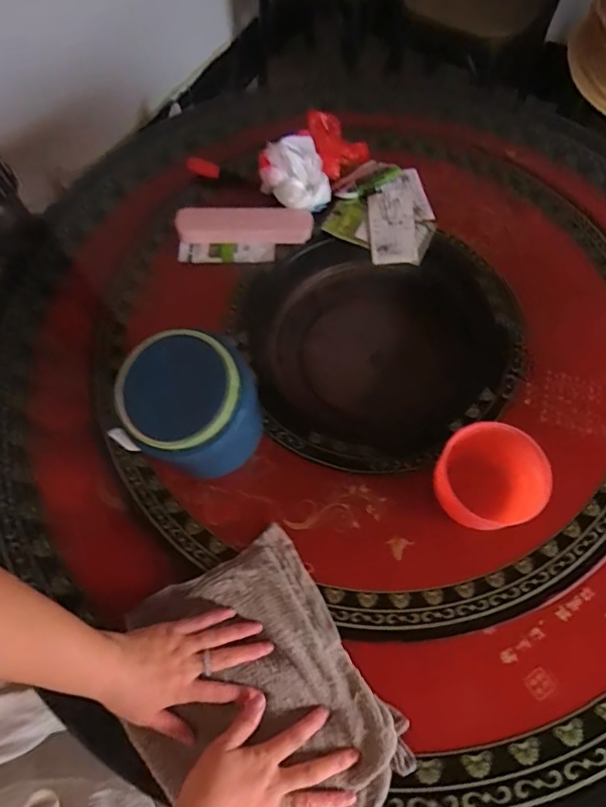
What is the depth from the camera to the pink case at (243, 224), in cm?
72.1
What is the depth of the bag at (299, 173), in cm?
71.6
